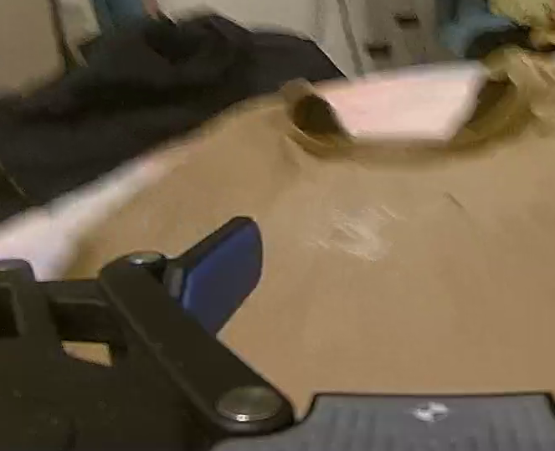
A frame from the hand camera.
Query: i need the depth for the spot at (430,317)
Result: 14.5 inches
Query: Depth to the spot at (62,199), please.
Result: 25.4 inches
Query: The spot at (154,112) is less than 20 inches from camera, true? Answer yes or no.
Result: no
Query: Distance from camera to the spot at (156,349): does it exceed 1.9 inches? Answer yes or no.
Result: yes
Query: What's the camera depth reading for the spot at (329,167)?
Result: 20.8 inches
Query: Depth estimate for the spot at (324,334), please.
Result: 15.3 inches
